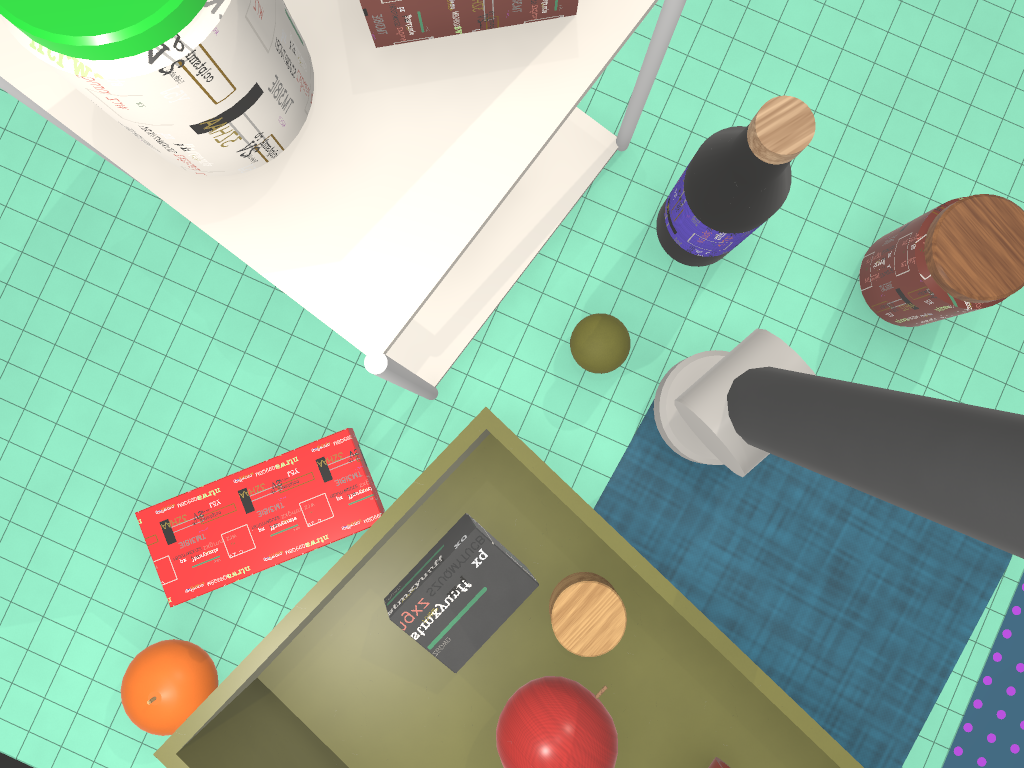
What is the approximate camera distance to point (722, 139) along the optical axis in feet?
1.811

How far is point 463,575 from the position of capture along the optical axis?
2.122ft

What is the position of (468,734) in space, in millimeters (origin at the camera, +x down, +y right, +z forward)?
(249, -31, 687)

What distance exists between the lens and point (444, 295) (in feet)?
2.301

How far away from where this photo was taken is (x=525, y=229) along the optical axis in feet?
2.309

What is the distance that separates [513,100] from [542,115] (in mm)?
14

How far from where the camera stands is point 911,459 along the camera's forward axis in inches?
14.07

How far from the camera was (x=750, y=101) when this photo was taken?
0.717 meters

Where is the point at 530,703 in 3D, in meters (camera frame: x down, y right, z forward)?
(0.207, 0.012, 0.626)

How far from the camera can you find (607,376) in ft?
2.316

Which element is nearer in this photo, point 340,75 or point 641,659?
point 340,75

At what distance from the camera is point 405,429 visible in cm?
70.4

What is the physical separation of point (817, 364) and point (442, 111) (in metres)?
0.394

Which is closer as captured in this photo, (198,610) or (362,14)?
(362,14)

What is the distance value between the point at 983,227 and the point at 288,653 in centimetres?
54.0

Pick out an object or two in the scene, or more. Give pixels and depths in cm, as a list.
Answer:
- jar (946, 262): 58.6 cm
- cylinder (587, 614): 64.6 cm

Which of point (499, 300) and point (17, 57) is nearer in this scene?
point (17, 57)

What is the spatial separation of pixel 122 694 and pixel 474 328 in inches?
13.56
